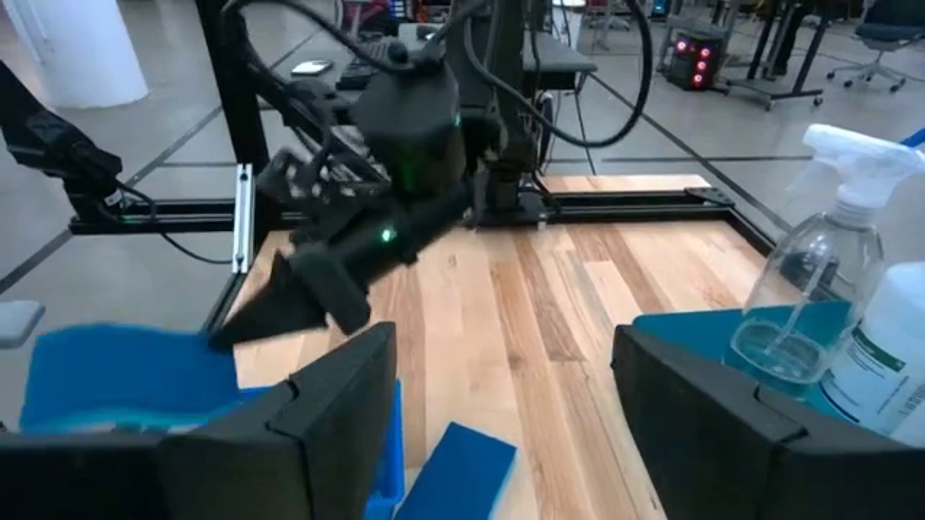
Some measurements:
Operator: Suppose this photo were printed on window glass so it reads correctly from indoors. Seen from indoors, is the blue sponge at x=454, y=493 to the left or right of the white bottle at x=875, y=377?
Robot: left
Operator: Would an arrow drawn from the gripper pointing toward the white bottle at x=875, y=377 aim to the left or right?
Robot: right
